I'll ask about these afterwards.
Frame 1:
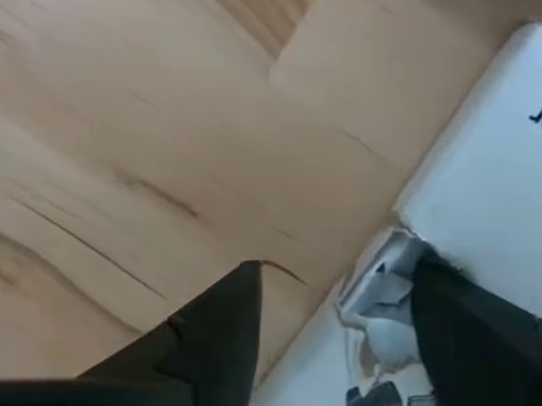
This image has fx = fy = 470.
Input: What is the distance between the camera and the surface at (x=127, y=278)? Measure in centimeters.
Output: 13.3 cm
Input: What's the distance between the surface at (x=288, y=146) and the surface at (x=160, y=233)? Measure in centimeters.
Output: 4.2 cm
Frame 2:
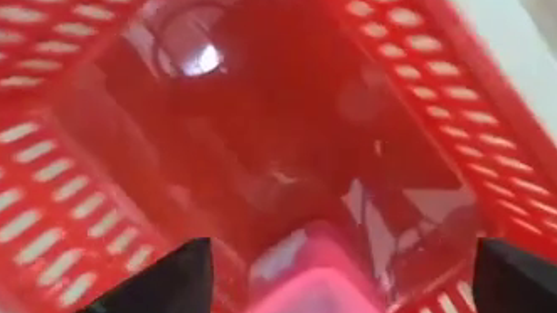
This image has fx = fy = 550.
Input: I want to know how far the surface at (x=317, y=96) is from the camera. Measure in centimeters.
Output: 16.5 cm
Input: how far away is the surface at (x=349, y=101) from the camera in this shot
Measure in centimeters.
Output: 16.5 cm
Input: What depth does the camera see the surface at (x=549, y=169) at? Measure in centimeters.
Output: 11.3 cm
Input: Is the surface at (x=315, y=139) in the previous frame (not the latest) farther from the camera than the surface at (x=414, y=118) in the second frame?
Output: no
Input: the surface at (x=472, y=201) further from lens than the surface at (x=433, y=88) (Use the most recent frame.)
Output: yes
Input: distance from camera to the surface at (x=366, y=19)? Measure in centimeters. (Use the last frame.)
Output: 14.6 cm
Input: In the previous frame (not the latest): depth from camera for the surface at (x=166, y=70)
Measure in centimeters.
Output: 11.3 cm
